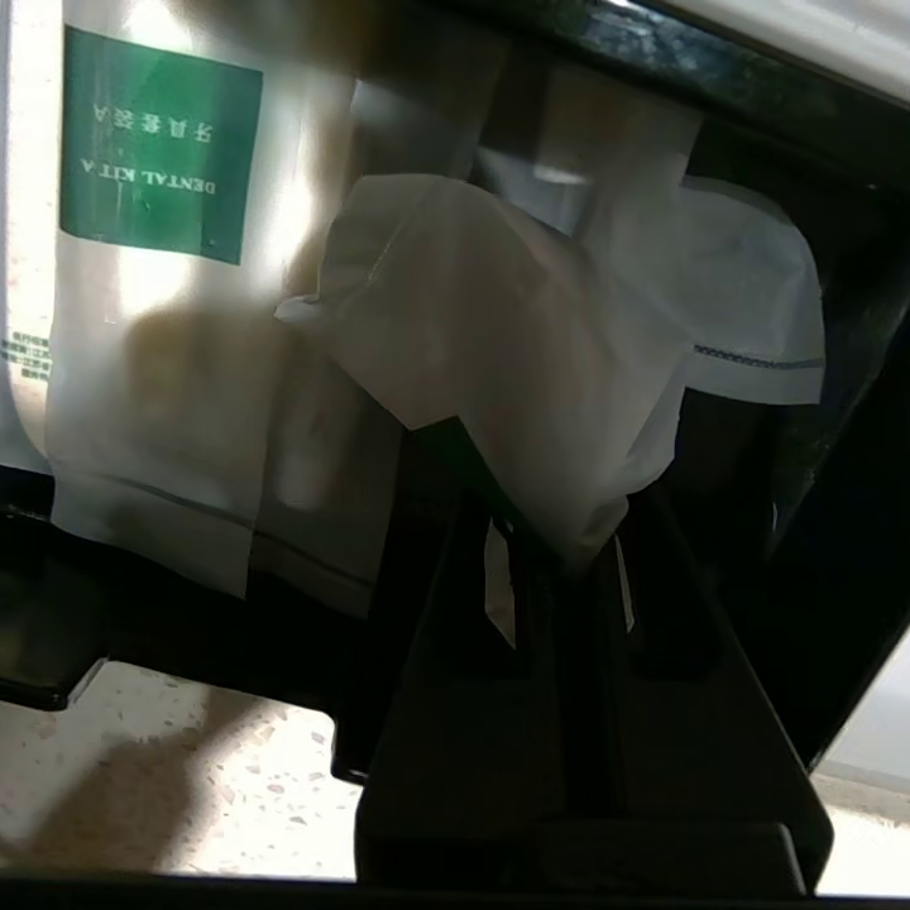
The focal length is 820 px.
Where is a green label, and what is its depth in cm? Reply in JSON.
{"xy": [161, 109], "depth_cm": 11.5}
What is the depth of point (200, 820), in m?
0.214
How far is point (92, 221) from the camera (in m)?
0.119
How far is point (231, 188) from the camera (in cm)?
12.2
